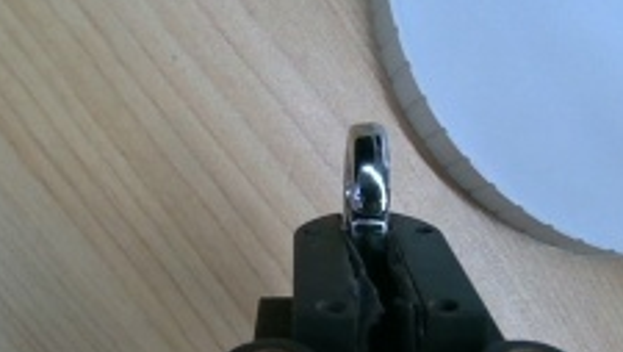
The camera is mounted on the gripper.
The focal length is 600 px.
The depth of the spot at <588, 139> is 17.4 centimeters.
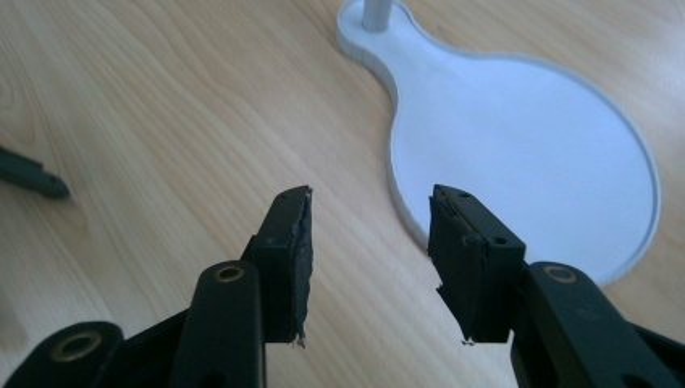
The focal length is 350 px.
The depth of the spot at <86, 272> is 20.0 centimeters.
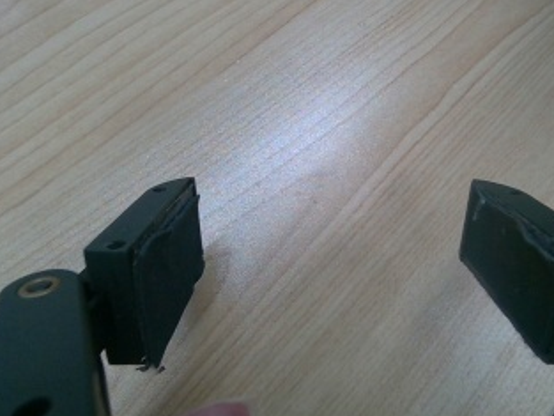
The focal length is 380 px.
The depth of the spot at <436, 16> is 16.0 centimeters.
